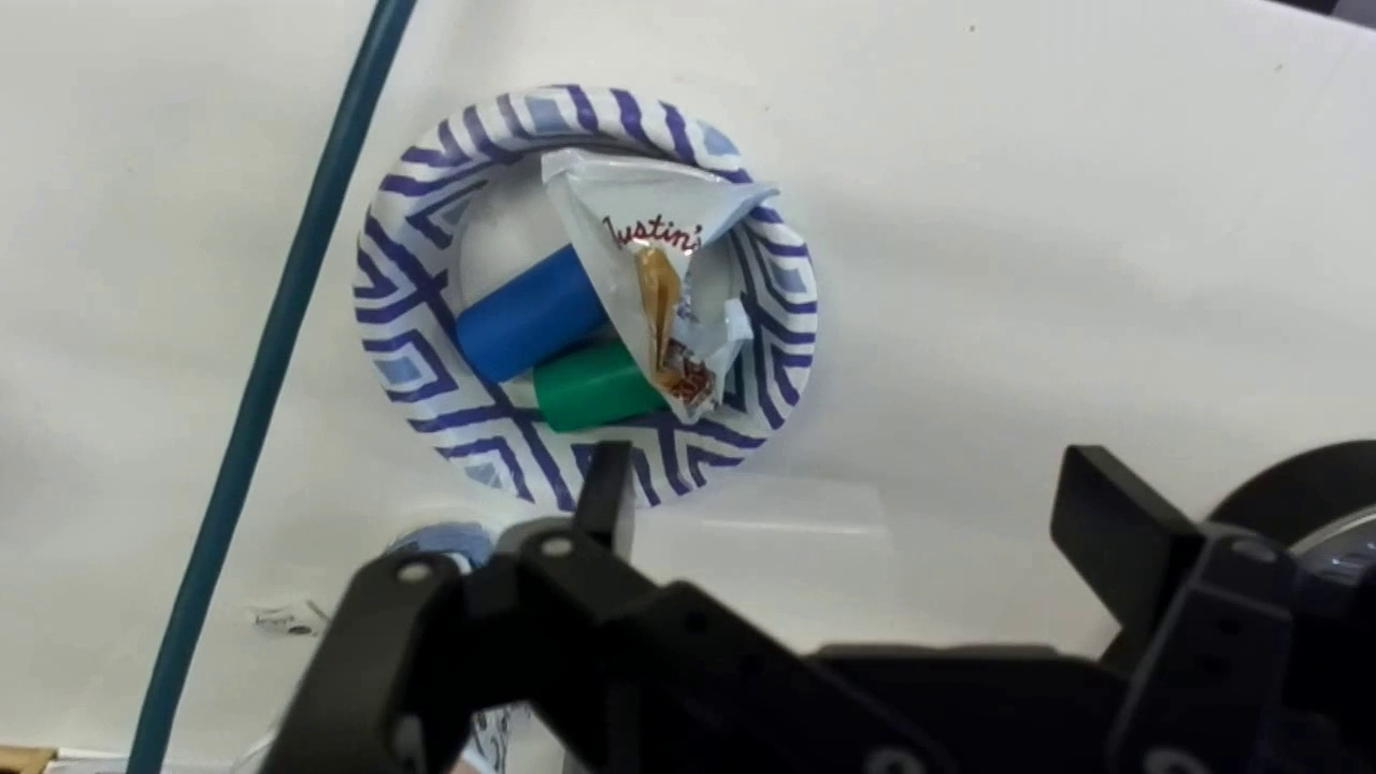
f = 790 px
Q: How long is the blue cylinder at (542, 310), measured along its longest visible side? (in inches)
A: Around 2.0 inches, longest side.
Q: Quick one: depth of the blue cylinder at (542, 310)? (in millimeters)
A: I'd estimate 263 millimeters.
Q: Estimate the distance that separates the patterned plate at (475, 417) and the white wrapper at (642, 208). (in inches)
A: About 4.2 inches, straight-line.
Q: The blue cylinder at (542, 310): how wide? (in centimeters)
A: Roughly 2.8 centimeters.
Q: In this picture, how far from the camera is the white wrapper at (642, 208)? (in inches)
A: Roughly 8.9 inches from the viewpoint.
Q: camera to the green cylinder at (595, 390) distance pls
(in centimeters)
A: It's roughly 28.1 centimeters from the lens.
